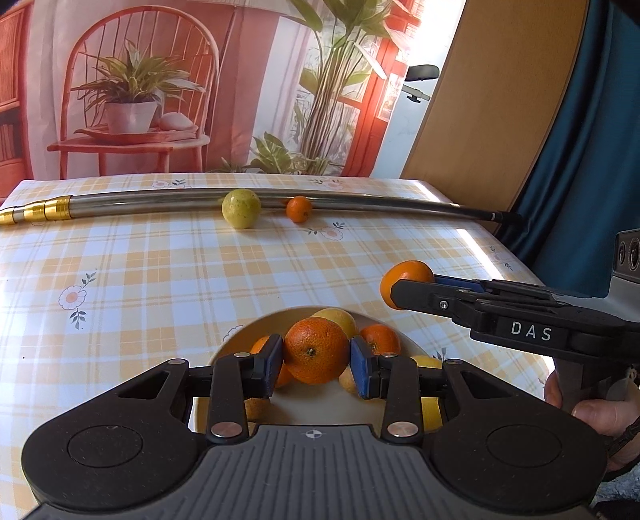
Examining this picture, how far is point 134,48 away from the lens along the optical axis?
44.7 cm

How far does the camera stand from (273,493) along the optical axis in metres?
0.042

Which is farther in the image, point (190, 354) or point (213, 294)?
point (213, 294)

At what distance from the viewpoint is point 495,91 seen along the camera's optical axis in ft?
1.736

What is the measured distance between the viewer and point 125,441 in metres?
0.048

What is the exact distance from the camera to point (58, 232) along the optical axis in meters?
0.263

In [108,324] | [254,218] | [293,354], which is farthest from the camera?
[254,218]

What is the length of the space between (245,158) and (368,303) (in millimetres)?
617

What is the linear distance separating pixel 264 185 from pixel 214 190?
0.120 metres

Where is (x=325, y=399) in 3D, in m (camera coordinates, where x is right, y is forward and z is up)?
(0.009, 0.212, -0.098)

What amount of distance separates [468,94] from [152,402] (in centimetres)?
80.6

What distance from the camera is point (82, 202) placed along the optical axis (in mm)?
283

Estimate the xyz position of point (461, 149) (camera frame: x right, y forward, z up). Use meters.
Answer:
(0.376, 0.652, 0.306)

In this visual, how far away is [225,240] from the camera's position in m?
0.333

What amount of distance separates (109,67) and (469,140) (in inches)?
35.42

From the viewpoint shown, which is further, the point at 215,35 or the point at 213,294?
the point at 215,35

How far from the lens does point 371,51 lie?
626mm

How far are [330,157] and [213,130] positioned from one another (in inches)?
13.35

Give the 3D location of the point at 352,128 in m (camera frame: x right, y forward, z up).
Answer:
(0.109, 0.774, 0.400)

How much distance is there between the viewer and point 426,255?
0.417 meters

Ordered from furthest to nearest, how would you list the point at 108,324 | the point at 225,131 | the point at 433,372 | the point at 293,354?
the point at 225,131
the point at 108,324
the point at 293,354
the point at 433,372

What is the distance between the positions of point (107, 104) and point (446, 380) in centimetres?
81.9

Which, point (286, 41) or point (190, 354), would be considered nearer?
point (190, 354)
